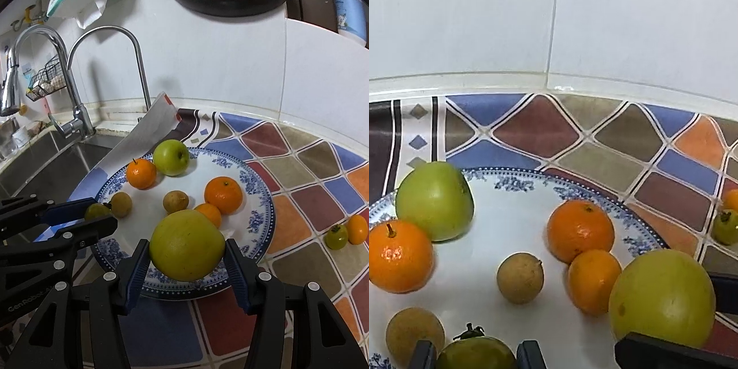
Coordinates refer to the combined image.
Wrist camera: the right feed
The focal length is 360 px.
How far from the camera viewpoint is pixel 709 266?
0.250m

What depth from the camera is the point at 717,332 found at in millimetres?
198

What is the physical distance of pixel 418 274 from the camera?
0.556 feet

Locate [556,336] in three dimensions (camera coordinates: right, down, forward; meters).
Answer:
(0.004, 0.077, 0.172)

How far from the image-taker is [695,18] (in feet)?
1.253

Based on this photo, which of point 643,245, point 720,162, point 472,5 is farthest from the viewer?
point 720,162

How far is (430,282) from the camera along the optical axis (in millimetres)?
185

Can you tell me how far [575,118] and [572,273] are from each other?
0.221 metres

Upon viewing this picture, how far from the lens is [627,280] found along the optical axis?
0.140 meters

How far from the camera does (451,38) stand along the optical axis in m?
0.316

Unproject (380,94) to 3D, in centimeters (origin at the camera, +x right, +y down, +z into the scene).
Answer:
(-16.0, -9.5, 30.8)

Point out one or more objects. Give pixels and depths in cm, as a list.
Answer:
- large yellow-green fruit (662, 298): 12.8 cm
- green apple (435, 200): 19.1 cm
- colourful diamond-patterned mat (653, 139): 40.8 cm

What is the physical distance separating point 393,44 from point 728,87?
0.426 metres

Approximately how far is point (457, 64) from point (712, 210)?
0.282 metres

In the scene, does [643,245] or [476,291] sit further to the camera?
[643,245]

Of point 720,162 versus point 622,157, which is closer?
point 622,157

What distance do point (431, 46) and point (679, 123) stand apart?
28.9 cm

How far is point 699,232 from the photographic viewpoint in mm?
283
